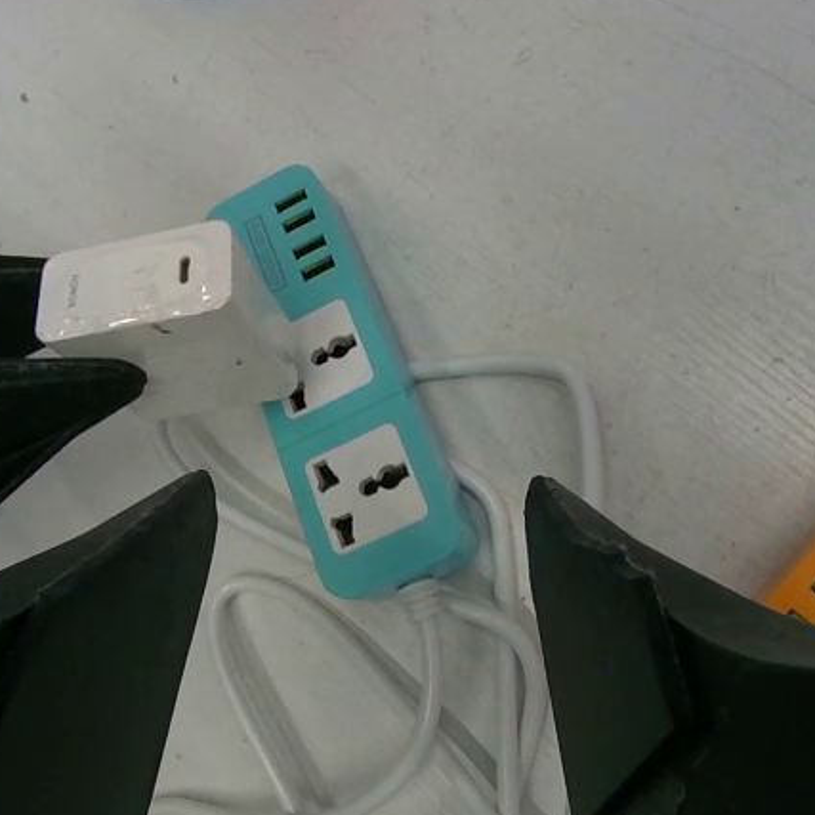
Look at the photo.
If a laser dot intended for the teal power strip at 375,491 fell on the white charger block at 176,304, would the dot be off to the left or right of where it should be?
left
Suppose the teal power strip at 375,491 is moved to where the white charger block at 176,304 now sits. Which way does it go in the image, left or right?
left
